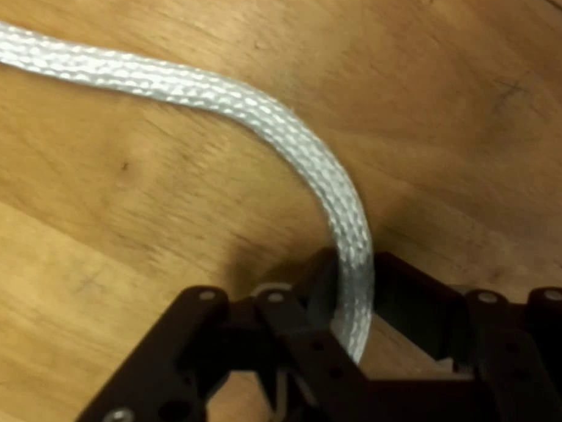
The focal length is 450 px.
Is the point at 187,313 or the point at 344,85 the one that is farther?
the point at 344,85

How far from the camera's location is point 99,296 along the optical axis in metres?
0.169

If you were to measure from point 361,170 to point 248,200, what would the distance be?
0.043m

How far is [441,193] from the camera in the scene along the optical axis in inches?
6.44

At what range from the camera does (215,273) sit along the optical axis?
0.552ft

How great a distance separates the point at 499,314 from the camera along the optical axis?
11.8 centimetres

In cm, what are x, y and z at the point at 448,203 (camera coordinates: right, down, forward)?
(6.1, -0.3, 16.4)

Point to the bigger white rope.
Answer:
(301,143)

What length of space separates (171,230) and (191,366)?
0.072 metres

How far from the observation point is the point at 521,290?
16.9 cm

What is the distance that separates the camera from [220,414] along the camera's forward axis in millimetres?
176

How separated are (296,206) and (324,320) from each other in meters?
0.042

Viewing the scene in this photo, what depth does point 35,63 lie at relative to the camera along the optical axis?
152 mm

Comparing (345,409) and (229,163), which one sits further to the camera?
(229,163)

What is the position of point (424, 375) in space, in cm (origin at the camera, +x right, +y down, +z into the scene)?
(5.5, 6.3, 17.3)

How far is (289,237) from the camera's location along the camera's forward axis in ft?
0.546

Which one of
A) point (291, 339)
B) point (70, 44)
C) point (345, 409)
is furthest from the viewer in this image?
point (70, 44)

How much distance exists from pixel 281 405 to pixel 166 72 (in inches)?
4.38
